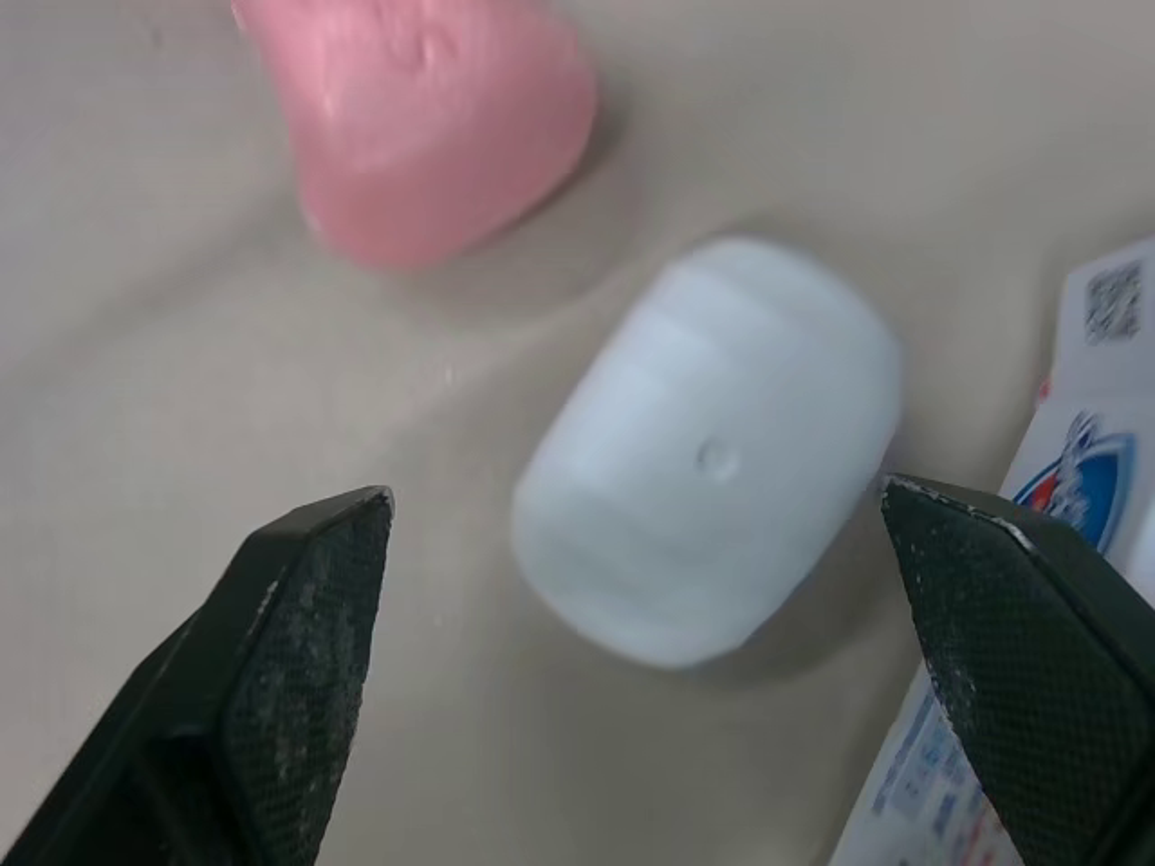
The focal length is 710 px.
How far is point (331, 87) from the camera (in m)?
0.093
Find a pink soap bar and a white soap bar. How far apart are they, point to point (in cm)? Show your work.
Pink soap bar: pixel (439, 116), depth ≈ 9.4 cm
White soap bar: pixel (715, 450), depth ≈ 9.0 cm
Gap across the image ≈ 5.7 cm
Depth gap = 9.4 − 9.0 = 0.4 cm
Total distance = √(gap across the image² + depth gap²) = √(5.7² + 0.4²) = 5.7 cm
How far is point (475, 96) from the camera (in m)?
0.094
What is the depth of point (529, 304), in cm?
11.8
